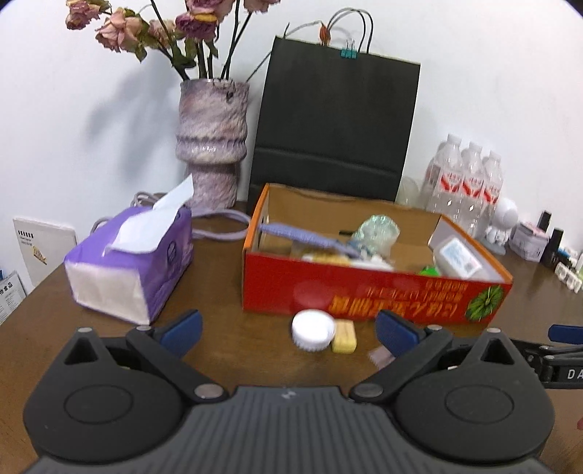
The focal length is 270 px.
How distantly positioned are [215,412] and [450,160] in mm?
591

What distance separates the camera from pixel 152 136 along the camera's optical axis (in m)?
0.529

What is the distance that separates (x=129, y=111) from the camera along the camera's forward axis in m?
0.502

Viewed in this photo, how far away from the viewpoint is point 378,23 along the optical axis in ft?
1.299

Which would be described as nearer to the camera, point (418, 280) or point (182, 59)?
point (418, 280)

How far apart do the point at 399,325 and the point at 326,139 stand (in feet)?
1.228

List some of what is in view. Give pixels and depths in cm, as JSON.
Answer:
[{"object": "vase", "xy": [212, 142], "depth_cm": 41.7}, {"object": "black bag", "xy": [335, 124], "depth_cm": 41.0}]

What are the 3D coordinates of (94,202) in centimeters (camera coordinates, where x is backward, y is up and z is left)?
(-60.8, 11.8, 53.9)

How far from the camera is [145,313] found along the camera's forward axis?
0.217 metres

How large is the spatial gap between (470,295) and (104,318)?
39.7 cm

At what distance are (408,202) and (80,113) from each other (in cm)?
84.2

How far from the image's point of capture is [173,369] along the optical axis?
6.7cm

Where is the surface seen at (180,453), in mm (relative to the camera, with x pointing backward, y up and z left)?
(-37, -39, 20)

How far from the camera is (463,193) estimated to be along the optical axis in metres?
0.495

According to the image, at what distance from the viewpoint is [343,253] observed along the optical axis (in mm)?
283

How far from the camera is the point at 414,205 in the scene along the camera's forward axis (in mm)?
540

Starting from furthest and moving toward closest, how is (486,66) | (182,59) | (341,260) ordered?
(486,66)
(182,59)
(341,260)

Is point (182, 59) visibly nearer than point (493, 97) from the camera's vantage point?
Yes
